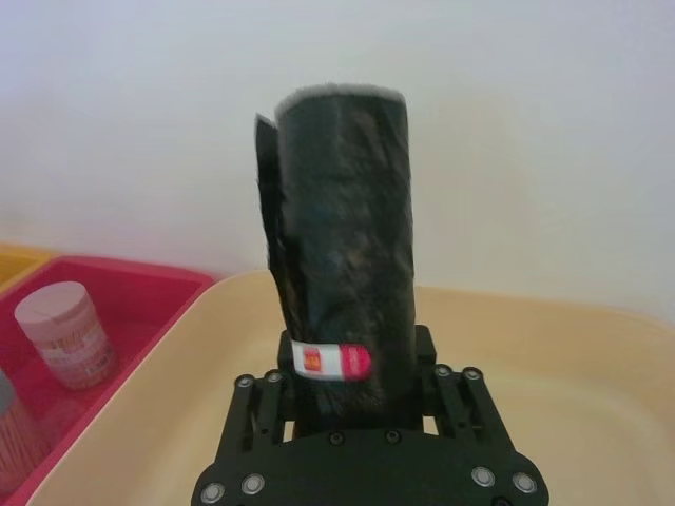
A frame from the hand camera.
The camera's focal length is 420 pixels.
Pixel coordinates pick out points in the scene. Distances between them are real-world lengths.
spatial distance the spot at pixel (360, 247) to the spot at pixel (519, 363): 0.265 metres
spatial distance the spot at pixel (540, 27) to the spot at pixel (195, 158): 0.245 metres
spatial distance the spot at pixel (213, 377) to the spot at pixel (297, 449): 0.252 metres
